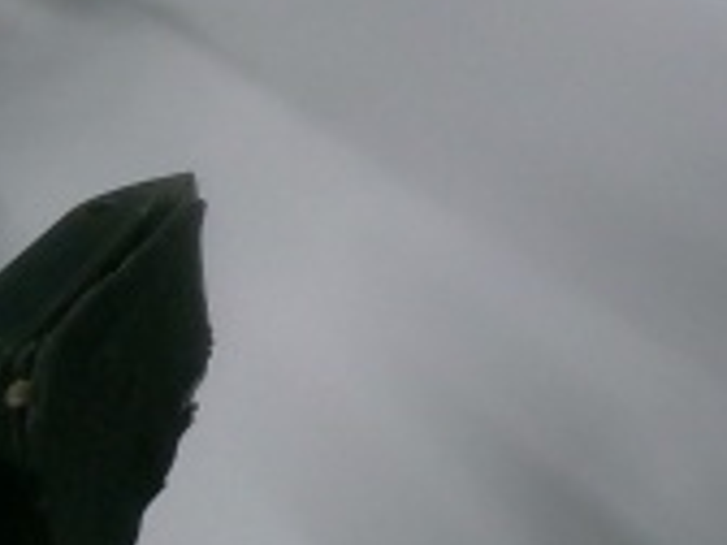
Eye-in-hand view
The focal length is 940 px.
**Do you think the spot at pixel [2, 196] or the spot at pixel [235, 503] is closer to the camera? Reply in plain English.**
It's the spot at pixel [235, 503].

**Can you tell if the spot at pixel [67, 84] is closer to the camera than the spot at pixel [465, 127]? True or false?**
False

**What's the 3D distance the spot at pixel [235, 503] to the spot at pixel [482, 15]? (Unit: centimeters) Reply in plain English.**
approx 13.5cm

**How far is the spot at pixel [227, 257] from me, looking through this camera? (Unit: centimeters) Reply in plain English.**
It's about 22.9cm away.

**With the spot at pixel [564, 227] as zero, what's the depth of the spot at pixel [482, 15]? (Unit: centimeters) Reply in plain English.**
Roughly 4.5cm.

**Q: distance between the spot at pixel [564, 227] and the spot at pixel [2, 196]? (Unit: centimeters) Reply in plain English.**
It comes to 16.1cm.

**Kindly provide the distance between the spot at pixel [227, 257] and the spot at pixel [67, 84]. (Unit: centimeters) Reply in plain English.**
roughly 10.1cm

